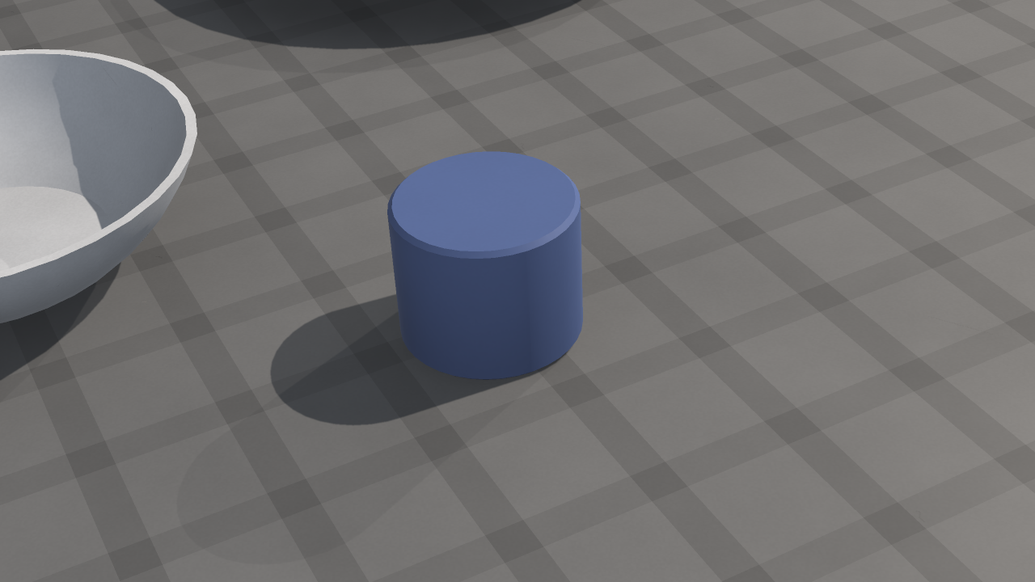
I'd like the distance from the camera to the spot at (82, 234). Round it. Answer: 17 in
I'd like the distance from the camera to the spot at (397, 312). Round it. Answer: 16 in
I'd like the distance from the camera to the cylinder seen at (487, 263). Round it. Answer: 14 in
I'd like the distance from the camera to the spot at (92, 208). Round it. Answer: 18 in
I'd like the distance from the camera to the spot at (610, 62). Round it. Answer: 21 in
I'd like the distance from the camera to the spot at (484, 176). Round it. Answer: 15 in
